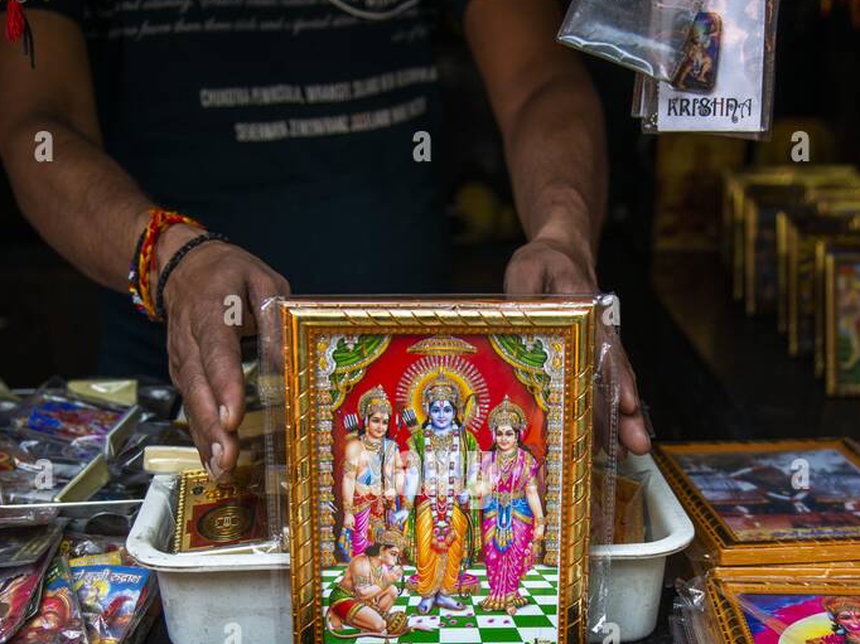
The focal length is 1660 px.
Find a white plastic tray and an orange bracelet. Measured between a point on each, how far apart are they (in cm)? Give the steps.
White plastic tray: at (265, 589), depth ~ 95.1 cm
Orange bracelet: at (149, 258), depth ~ 105.9 cm
Gap across the image ~ 22.4 cm
Depth gap = 105.9 - 95.1 = 10.8 cm
Total distance = sqrt(gap across the image**2 + depth gap**2) = sqrt(22.4**2 + 10.8**2) = 24.9 cm
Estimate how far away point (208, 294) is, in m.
0.970
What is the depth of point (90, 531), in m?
1.067
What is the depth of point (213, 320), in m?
0.959
